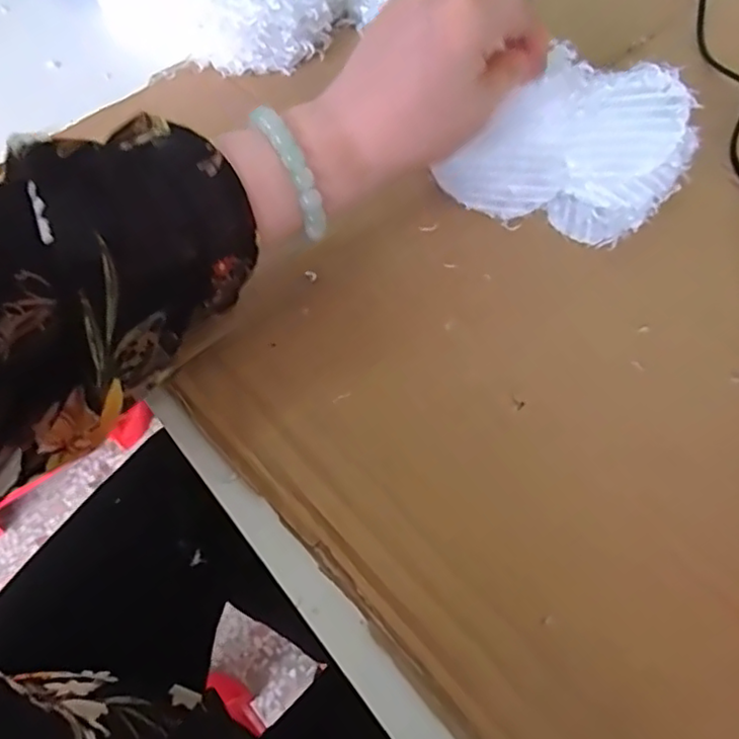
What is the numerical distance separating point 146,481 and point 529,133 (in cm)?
39.1

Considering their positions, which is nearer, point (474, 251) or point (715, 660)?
point (715, 660)

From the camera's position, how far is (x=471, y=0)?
0.916 feet

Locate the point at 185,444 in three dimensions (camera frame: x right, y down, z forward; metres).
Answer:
(-0.087, 0.036, 0.302)

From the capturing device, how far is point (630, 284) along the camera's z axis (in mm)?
345

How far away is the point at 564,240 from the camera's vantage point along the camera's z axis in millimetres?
358

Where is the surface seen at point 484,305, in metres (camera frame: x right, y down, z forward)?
(0.061, -0.034, 0.337)

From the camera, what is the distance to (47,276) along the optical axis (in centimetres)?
23.5

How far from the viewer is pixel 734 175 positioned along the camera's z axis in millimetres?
390

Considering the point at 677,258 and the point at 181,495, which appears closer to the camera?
the point at 677,258

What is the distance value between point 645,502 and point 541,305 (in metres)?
0.111

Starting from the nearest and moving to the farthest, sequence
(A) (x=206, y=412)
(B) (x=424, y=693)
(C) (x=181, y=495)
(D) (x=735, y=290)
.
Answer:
1. (B) (x=424, y=693)
2. (A) (x=206, y=412)
3. (D) (x=735, y=290)
4. (C) (x=181, y=495)

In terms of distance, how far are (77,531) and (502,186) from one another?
416 millimetres

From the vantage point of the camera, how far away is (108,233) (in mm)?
245

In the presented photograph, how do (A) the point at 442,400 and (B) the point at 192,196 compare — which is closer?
(B) the point at 192,196

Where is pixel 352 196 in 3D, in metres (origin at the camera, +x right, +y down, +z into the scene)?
(-0.008, -0.079, 0.292)

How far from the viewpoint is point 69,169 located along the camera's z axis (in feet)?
0.813

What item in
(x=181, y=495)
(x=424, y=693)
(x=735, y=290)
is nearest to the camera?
(x=424, y=693)

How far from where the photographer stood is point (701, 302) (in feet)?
1.109

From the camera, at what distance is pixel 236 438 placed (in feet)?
0.978

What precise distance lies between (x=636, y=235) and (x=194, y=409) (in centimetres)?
25.7

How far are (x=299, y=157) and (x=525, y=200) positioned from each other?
14.7 cm

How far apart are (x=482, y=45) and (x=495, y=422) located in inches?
6.79
